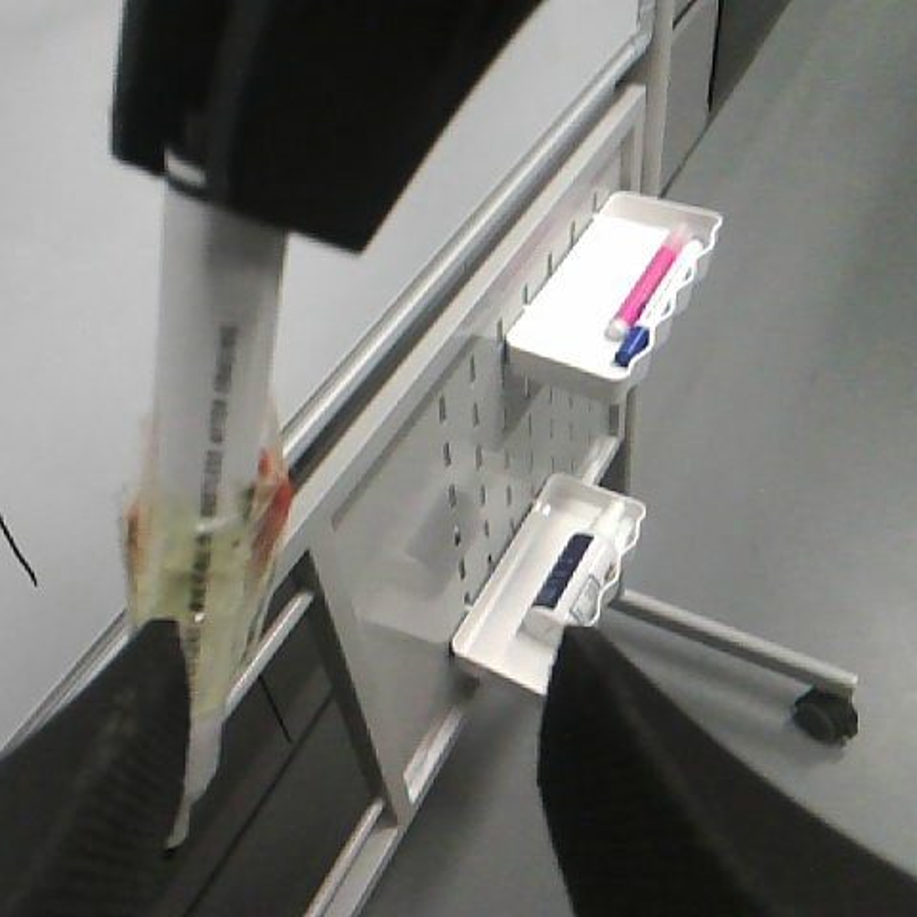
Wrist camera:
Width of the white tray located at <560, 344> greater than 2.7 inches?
Yep.
